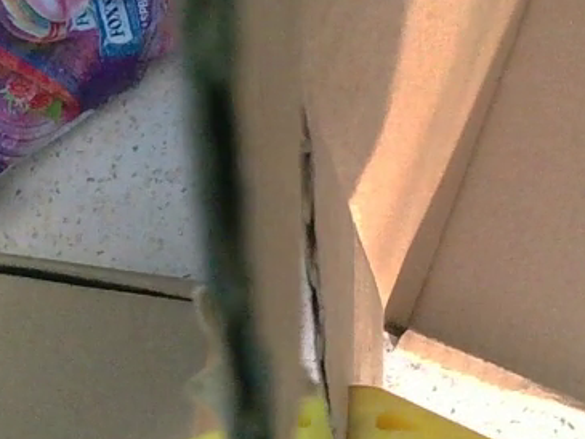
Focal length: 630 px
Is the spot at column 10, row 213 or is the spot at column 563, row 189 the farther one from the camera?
the spot at column 10, row 213
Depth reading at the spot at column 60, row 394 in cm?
22.2 centimeters
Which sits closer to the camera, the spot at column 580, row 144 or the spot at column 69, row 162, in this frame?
the spot at column 580, row 144
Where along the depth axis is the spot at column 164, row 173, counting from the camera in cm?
29.7 centimeters
